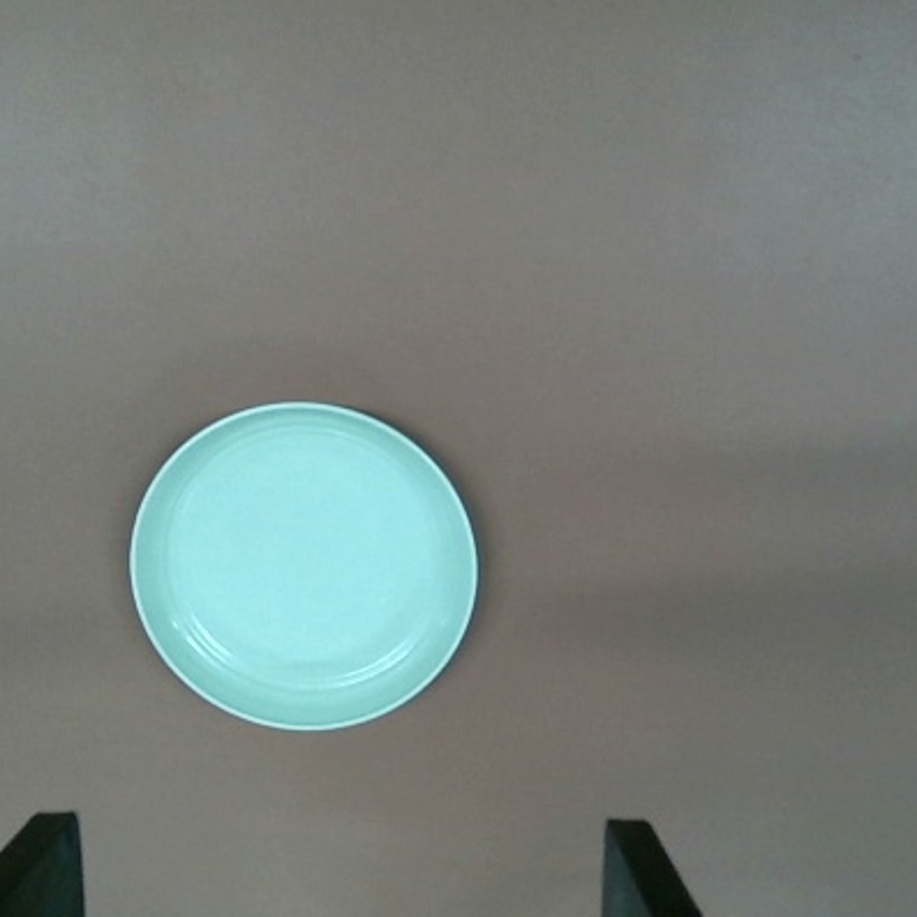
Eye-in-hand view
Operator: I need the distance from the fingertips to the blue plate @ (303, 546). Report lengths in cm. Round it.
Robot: About 37 cm
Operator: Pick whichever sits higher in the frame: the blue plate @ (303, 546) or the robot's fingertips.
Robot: The blue plate @ (303, 546)
